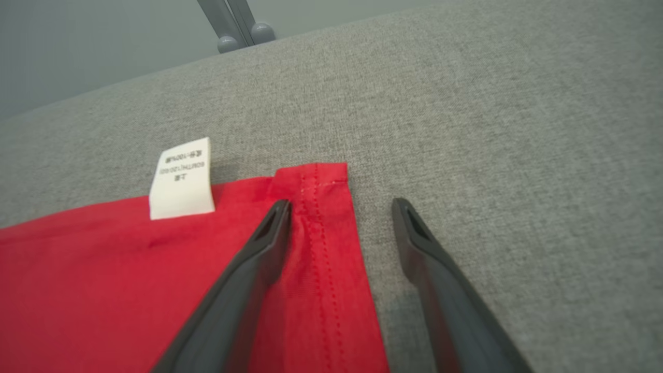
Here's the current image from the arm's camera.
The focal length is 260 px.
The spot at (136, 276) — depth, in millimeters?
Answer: About 97 millimeters.
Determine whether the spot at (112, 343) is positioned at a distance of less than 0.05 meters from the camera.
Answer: No.
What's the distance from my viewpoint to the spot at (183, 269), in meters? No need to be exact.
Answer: About 0.10 meters.
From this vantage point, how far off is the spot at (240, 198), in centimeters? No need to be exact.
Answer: About 11 centimeters.
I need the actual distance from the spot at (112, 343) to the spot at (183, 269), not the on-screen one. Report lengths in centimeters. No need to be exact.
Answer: About 3 centimeters.
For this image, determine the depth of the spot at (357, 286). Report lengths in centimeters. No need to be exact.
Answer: About 8 centimeters.
